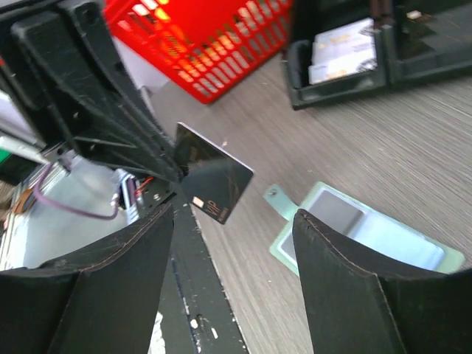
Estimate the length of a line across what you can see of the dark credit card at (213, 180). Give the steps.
Real span: about 5.2 cm
Edges: (175, 155), (239, 198)
Span in the image = sqrt((239 - 175)^2 + (198 - 155)^2) = 77 px
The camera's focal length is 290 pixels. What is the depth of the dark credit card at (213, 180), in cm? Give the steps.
Depth = focal length * real span / span in the image = 290 * 5.2 / 77 = 19.6 cm
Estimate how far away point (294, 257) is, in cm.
31.9
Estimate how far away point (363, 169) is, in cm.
32.6
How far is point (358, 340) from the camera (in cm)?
7.3
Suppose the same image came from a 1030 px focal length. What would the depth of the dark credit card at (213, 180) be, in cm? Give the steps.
Depth = focal length * real span / span in the image = 1030 * 5.2 / 77 = 69.6 cm
